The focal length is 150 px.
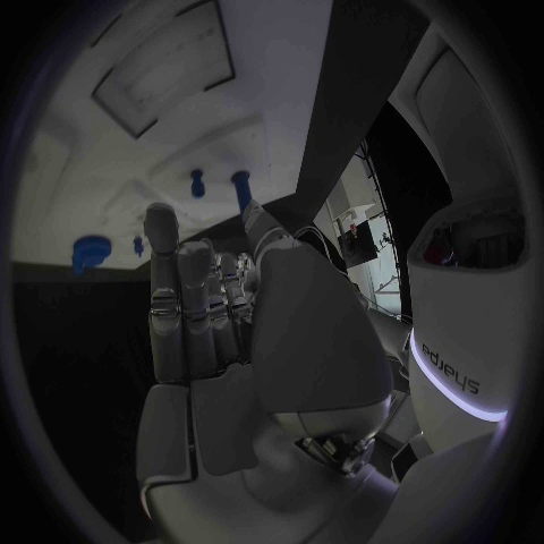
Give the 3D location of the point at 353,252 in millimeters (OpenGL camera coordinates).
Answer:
(940, 172, -1534)

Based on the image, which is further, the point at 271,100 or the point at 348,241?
the point at 348,241

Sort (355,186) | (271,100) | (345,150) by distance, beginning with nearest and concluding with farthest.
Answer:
(271,100) → (345,150) → (355,186)

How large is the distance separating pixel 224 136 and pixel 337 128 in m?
0.12

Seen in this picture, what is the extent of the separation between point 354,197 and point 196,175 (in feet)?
5.21

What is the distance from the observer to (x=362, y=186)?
4.399ft

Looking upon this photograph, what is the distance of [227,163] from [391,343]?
56.2 centimetres

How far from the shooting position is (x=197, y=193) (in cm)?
12.5

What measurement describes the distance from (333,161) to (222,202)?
17.3 centimetres

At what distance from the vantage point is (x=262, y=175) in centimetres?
17.3

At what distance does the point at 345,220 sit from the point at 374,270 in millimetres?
2348

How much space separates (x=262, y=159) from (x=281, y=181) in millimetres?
71

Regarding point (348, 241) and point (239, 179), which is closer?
point (239, 179)

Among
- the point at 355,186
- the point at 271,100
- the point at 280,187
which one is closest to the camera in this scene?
the point at 271,100

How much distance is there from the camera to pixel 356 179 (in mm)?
1325

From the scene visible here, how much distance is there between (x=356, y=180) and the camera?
4.347ft

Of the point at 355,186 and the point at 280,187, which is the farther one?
the point at 355,186

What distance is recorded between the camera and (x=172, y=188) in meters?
0.13

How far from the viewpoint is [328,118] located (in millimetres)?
118

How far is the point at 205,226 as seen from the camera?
0.25 metres

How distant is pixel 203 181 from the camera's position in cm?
14.4

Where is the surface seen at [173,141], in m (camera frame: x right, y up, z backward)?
(-0.072, 0.080, -0.088)

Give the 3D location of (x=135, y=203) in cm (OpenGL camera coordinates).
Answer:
(-14.2, 5.9, -12.1)
